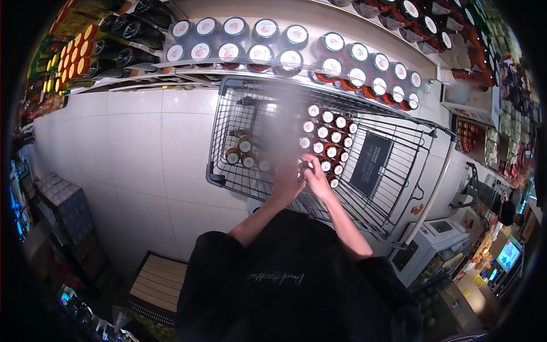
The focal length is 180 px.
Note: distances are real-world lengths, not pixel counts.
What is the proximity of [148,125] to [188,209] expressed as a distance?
0.930 metres

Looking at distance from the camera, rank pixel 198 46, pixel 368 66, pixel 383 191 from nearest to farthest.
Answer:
pixel 198 46 < pixel 368 66 < pixel 383 191

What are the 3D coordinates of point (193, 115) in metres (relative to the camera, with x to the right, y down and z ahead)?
(-0.707, -0.414, 1.275)

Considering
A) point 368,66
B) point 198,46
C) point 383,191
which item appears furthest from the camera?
point 383,191

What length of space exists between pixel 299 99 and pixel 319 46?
43.5 cm

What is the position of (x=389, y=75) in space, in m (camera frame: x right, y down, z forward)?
(0.313, -0.260, 0.377)

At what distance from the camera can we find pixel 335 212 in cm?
43.0

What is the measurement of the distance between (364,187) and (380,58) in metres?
0.553

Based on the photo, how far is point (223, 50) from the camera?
1.079 feet

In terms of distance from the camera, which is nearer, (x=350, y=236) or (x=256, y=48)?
(x=256, y=48)

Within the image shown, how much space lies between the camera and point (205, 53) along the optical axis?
32.8cm

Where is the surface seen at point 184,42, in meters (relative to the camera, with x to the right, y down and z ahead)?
(-0.239, -0.311, 0.311)

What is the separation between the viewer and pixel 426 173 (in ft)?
4.882

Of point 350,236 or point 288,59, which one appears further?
point 350,236

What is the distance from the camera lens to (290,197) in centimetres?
45.7

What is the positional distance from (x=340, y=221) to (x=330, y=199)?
0.066 m

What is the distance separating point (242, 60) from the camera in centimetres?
34.2

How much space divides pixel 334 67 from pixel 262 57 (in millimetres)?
174

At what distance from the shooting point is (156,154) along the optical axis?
134.3 cm

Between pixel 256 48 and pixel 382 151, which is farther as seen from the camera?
pixel 382 151

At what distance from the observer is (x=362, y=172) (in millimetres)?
746

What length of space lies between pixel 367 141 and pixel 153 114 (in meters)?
1.651

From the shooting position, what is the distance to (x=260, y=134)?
4.396ft
